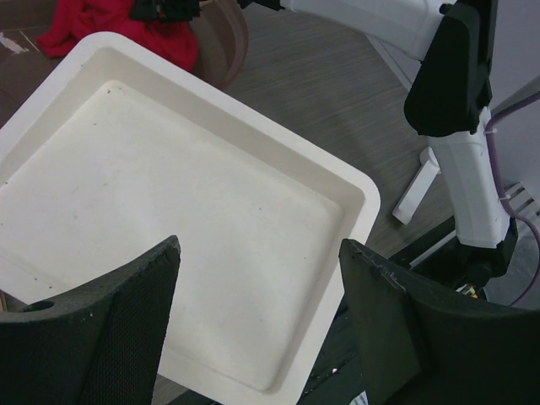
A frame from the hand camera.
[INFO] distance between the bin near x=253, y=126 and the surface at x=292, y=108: 397 millimetres.
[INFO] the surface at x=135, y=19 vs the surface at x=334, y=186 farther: The surface at x=135, y=19.
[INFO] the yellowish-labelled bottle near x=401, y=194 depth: Not in view.
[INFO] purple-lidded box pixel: Not found.
